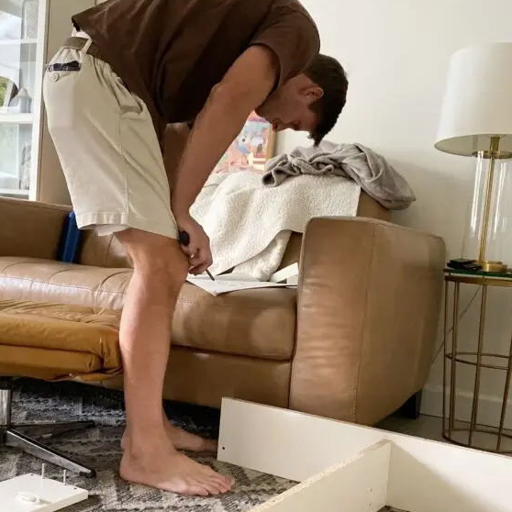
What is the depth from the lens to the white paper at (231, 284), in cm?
175.6
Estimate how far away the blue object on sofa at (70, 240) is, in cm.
250.6
